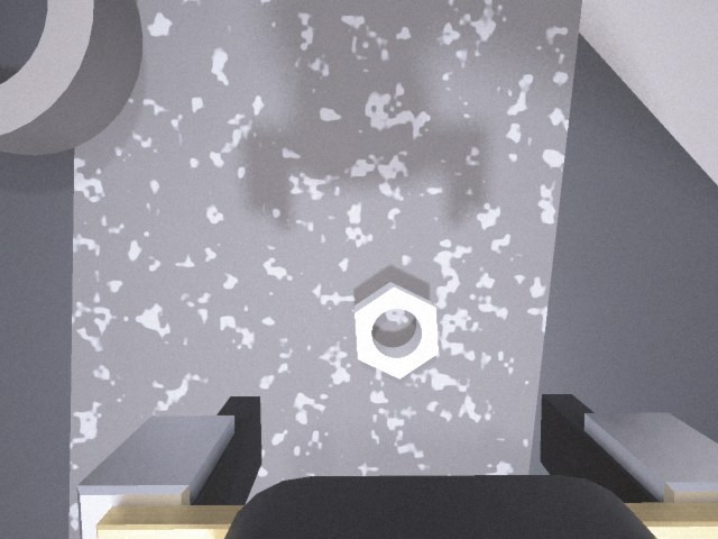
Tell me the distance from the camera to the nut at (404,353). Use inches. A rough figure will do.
10 in.
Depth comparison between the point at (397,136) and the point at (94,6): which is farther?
The point at (397,136).
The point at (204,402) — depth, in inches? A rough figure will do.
10 in.
